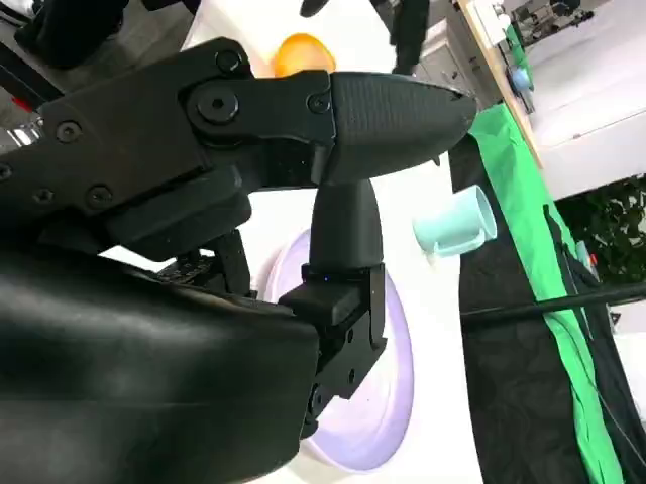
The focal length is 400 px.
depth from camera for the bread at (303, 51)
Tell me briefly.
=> It's 385 mm away.
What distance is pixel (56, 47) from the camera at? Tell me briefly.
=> I'd say 862 mm.
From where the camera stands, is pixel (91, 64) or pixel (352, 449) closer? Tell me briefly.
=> pixel (352, 449)
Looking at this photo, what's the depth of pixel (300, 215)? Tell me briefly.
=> The depth is 340 mm.
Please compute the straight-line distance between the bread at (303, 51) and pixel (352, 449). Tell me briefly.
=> Approximately 352 mm.
